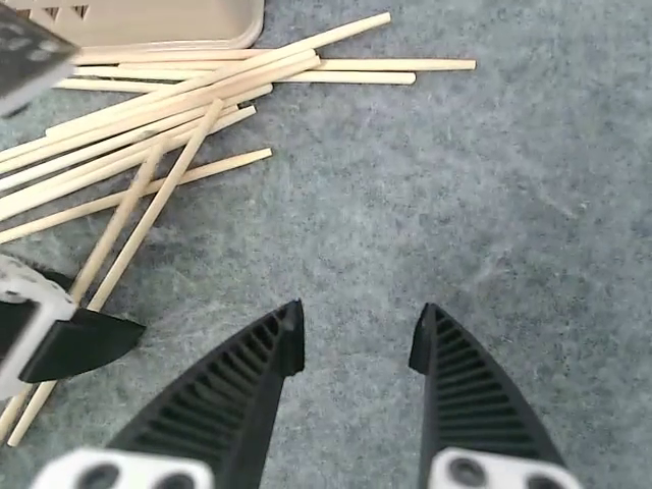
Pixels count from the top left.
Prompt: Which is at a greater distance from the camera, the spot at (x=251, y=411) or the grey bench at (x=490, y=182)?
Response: grey bench at (x=490, y=182)

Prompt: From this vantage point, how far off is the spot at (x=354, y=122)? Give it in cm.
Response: 24.0

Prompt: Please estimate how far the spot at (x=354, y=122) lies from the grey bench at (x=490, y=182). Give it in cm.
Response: 7.6

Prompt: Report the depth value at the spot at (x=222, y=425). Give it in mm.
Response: 87

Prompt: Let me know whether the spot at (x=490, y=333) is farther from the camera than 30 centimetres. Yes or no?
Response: No

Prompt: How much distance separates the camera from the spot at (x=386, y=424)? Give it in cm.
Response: 20.4

